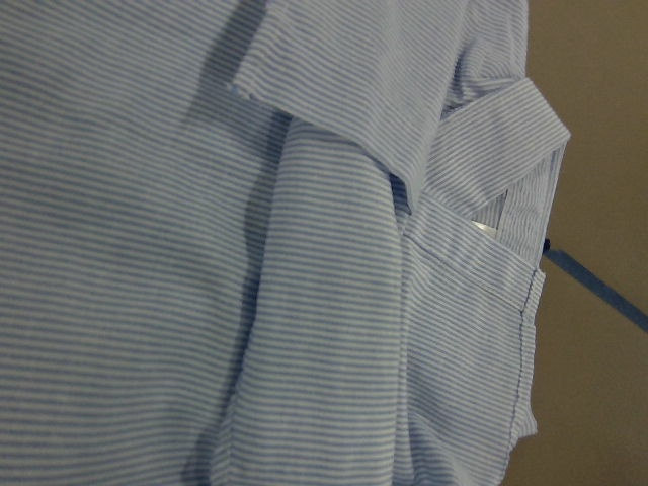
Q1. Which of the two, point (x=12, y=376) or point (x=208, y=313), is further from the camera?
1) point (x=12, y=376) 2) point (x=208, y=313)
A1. 2

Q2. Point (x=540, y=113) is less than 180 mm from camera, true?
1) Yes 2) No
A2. 2

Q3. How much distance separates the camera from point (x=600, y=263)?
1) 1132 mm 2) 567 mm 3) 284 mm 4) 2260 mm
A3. 3

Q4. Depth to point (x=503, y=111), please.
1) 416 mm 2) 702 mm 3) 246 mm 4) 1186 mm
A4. 3

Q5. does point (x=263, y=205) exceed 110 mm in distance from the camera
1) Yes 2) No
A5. 1

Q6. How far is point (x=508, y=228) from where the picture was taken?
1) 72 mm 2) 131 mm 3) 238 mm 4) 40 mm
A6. 3

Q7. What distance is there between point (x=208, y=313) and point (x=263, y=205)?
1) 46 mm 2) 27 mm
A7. 1

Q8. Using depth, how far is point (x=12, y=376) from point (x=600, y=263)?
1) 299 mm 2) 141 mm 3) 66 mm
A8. 1

